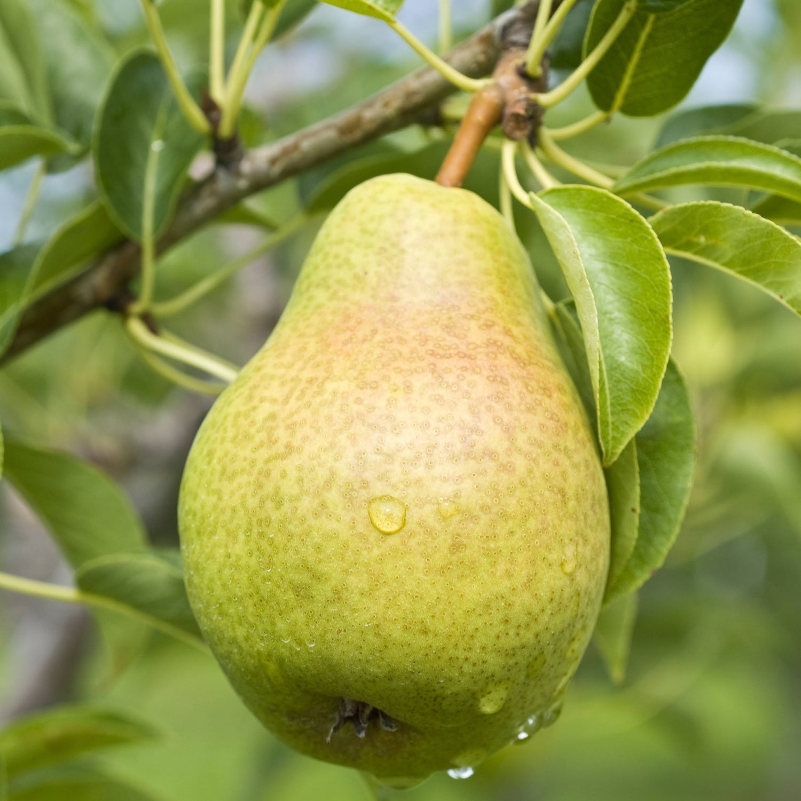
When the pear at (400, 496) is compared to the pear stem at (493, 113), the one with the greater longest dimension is the pear.
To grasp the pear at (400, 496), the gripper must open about 6.6 cm.
